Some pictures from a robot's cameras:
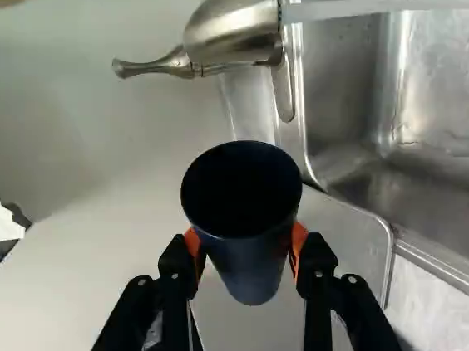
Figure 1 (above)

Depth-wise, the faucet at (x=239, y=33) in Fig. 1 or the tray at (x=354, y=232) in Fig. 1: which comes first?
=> The faucet
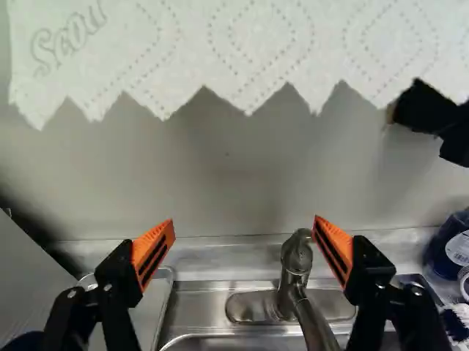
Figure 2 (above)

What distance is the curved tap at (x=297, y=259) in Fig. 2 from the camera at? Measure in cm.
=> Roughly 25.5 cm
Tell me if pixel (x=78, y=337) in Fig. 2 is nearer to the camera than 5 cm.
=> No
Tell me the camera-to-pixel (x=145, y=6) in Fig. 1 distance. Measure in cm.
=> Roughly 36.8 cm
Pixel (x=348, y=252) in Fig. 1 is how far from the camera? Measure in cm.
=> Roughly 36.5 cm
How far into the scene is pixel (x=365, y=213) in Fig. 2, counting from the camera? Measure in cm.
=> Roughly 36.4 cm
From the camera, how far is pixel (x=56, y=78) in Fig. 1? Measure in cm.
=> Roughly 34.6 cm
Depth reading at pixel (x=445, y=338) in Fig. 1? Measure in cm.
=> Roughly 24.3 cm
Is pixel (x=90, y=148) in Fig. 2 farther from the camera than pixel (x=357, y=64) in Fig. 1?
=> No
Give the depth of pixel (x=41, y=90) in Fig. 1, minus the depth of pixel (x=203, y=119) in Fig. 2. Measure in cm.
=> 8.4 cm
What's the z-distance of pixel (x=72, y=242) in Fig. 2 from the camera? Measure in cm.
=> Roughly 41.5 cm
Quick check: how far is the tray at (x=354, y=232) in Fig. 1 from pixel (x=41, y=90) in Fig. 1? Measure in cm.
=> Roughly 57.8 cm
